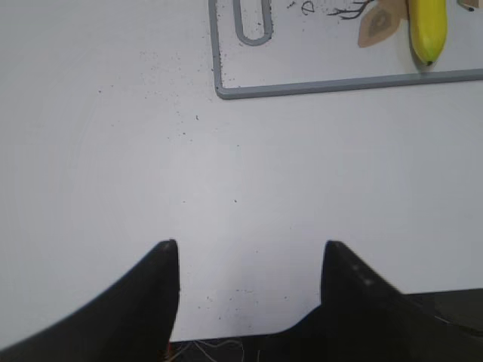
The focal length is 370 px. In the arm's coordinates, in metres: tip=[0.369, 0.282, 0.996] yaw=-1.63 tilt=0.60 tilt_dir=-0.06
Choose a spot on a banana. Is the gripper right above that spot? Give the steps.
Banana: pixel (428, 18)
Where the gripper would land: (246, 265)
Gap right in the picture ≈ 0.176 m
Gap up in the picture ≈ 0.238 m
Picture right, in the arm's axes = (cos(yaw), sin(yaw)) = (cos(-1.63), sin(-1.63)) = (-0.059, -0.998)
Picture up, in the arm's axes = (-sin(yaw), cos(yaw)) = (0.998, -0.059)
Move = gap right × picture right + gap up × picture up = 0.176 × (-0.059, -0.998) + 0.238 × (0.998, -0.059) = (0.227, -0.190) m
New position = tip + move = (0.369, 0.282) + (0.227, -0.190) = (0.596, 0.092) m
Distance to move = √(0.227² + (-0.190)²) = 0.296 m
Lined up (within 0.02 m)? 0.296 ≥ 0.02, so no
